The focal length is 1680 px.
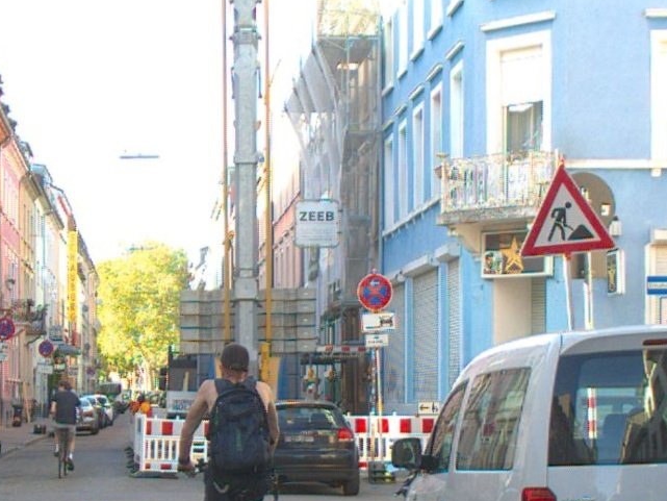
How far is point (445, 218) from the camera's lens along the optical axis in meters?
29.5

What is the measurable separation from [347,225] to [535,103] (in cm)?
1166

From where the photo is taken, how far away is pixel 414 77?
1479 inches

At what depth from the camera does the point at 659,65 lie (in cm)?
2967

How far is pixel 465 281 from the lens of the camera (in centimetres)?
3130

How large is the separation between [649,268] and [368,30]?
1368 centimetres

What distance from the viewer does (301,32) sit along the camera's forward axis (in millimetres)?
45129

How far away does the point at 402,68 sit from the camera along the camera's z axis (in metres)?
39.3

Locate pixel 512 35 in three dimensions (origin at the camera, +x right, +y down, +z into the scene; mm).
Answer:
(3098, -3542, 30213)

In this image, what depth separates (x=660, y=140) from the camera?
96.9ft

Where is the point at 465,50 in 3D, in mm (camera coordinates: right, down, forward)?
(2403, -3488, 31766)

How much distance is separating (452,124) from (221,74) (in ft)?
23.8

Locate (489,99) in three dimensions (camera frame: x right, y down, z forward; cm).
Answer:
(274, -253, 3050)

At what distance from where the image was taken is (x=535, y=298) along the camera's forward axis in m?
31.0

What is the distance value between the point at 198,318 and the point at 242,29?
21.3ft

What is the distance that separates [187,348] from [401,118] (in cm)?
709

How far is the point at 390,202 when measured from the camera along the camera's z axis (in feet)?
136

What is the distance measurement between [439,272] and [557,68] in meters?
5.65
